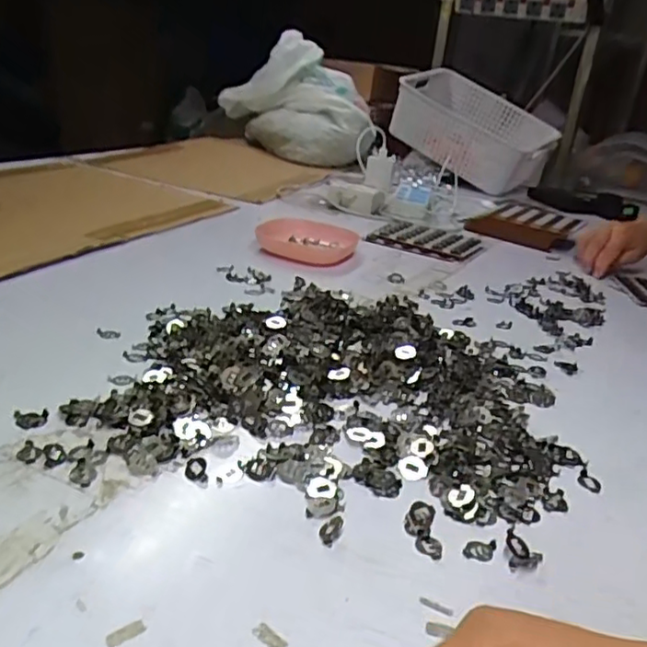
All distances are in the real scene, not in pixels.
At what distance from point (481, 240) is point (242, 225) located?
39.9cm

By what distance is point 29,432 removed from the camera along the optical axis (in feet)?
1.45

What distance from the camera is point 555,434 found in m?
0.50

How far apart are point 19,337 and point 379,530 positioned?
1.289 feet

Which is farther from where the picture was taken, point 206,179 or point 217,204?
point 206,179

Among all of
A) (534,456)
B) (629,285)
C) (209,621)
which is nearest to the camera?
(209,621)

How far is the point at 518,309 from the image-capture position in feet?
2.54

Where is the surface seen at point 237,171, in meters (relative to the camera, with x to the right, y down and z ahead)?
(-0.224, -0.398, 1.612)

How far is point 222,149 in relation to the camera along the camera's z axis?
1604mm

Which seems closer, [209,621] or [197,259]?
[209,621]

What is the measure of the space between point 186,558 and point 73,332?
0.32 m

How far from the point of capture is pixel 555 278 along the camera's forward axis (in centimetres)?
90.3

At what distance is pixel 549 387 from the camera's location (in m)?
0.58

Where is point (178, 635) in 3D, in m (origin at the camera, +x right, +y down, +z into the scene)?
(-0.072, 0.154, 0.303)

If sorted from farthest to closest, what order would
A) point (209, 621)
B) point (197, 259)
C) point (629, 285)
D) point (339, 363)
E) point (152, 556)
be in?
point (629, 285), point (197, 259), point (339, 363), point (152, 556), point (209, 621)

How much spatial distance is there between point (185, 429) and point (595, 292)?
652 mm

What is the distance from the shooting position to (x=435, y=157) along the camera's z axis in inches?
63.72

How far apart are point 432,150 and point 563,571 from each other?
139.4cm

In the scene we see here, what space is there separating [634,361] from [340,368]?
13.37 inches

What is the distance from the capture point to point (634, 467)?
1.578ft

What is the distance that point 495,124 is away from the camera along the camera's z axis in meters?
1.87

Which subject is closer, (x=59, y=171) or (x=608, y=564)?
(x=608, y=564)

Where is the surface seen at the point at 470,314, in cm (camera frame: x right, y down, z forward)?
(17.4, -1.1, 73.2)
